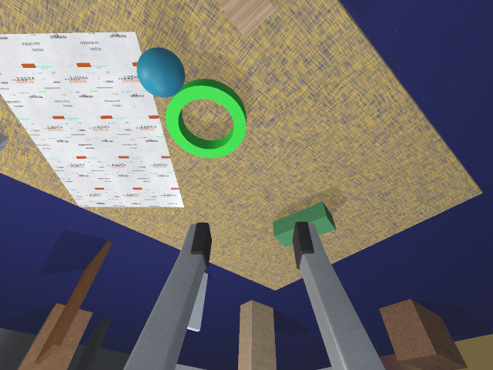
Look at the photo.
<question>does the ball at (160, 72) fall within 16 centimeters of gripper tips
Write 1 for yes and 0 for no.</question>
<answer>0</answer>
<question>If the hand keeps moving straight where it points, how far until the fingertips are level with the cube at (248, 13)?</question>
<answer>21.0 centimeters from the fingertips.</answer>
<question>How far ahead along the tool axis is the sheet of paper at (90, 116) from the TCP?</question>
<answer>Approximately 25.1 centimeters.</answer>
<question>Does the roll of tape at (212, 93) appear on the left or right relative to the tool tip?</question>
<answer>Left, judging by the image.</answer>
